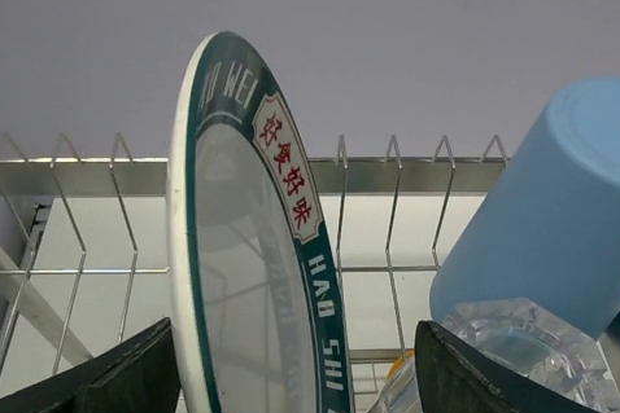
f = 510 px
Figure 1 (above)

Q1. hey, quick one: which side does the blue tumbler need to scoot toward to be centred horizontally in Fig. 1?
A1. left

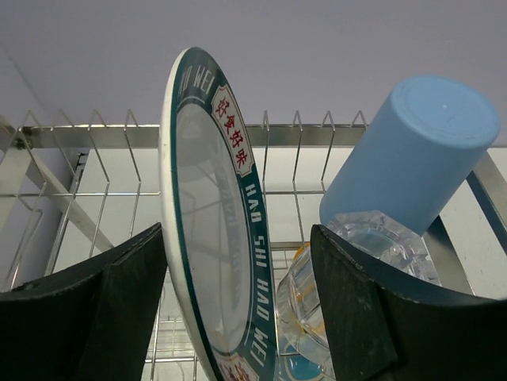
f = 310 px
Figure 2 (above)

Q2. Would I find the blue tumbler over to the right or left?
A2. right

